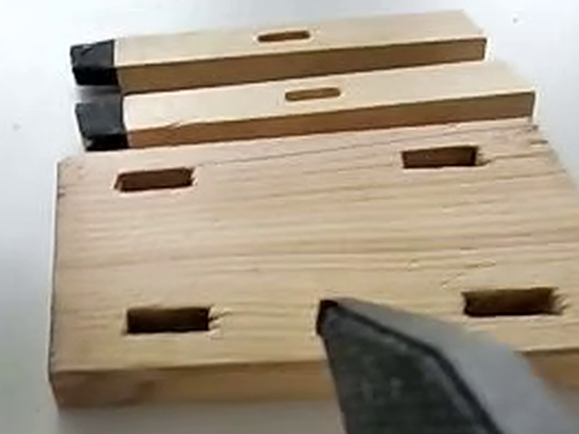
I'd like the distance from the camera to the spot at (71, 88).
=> It's 0.414 metres away.
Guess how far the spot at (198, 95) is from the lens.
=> Roughly 0.383 metres from the viewpoint.
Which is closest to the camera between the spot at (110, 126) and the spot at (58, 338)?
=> It looks like the spot at (58, 338) is nearer.
